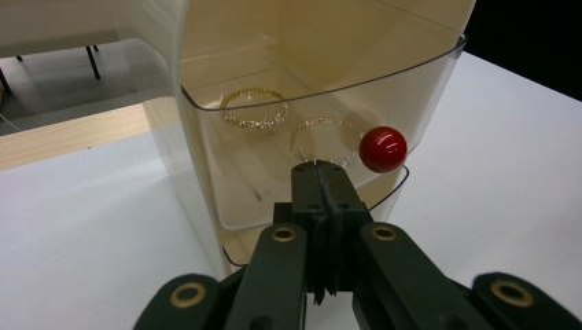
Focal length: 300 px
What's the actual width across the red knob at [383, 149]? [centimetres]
Around 1.7 centimetres, I'd say.
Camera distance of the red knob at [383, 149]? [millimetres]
106 millimetres from the camera.
